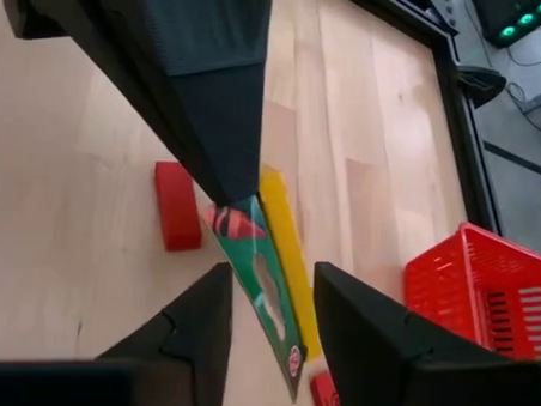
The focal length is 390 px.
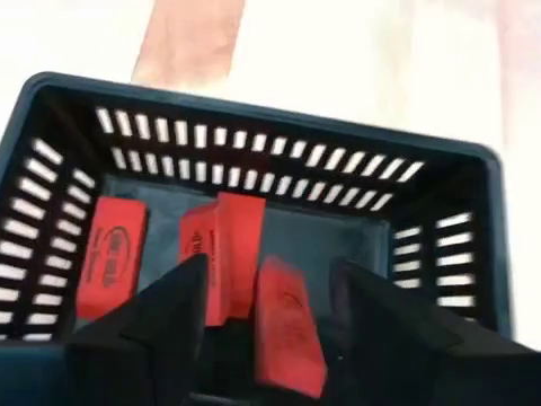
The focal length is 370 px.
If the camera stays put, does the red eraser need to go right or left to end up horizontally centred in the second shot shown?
Right
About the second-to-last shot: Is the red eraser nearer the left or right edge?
Left
